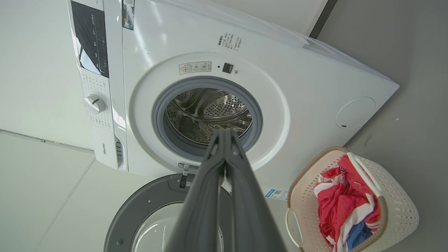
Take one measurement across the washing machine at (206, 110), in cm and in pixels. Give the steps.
Real span ≈ 88.9 cm
Opposite edges: (91, 129), (393, 81)
Span in pixels = √((393 - 91)² + (129 - 81)²) = 306 px
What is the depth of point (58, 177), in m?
1.183
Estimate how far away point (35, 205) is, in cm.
101.0
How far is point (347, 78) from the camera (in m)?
0.427
